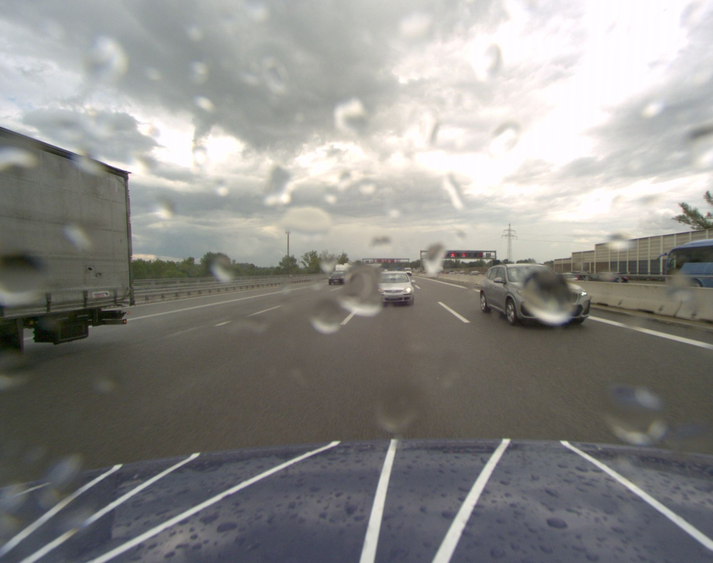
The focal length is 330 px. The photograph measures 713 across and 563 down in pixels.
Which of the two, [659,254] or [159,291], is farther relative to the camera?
[659,254]

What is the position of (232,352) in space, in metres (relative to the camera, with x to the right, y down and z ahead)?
(-2.54, 1.49, 7.47)

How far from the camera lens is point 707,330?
670 cm

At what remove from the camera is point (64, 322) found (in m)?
7.57

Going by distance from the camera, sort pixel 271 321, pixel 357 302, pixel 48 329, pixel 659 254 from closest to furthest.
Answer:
pixel 48 329, pixel 271 321, pixel 357 302, pixel 659 254

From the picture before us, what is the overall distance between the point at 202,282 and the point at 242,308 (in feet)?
47.0

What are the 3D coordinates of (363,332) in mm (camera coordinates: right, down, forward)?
(278, 1348, 8869)

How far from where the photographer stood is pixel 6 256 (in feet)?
20.0

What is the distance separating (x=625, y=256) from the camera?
43963 mm

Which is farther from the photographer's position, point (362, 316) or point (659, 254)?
point (659, 254)

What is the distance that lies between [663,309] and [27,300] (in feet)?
46.2

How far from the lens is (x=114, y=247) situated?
816cm

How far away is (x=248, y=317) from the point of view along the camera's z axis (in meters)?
12.8

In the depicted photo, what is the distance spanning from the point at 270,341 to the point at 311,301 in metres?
10.1

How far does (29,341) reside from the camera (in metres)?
6.44

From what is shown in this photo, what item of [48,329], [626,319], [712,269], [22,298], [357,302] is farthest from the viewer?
[712,269]

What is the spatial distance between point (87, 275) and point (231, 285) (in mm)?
23538

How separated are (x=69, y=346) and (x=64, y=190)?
9.78ft

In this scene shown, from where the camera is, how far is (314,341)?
811cm

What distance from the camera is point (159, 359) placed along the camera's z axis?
7095 millimetres

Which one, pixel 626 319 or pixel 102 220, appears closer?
pixel 102 220

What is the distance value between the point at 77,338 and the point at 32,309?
965mm

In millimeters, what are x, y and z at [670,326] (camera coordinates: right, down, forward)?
(8248, 1187, 7728)
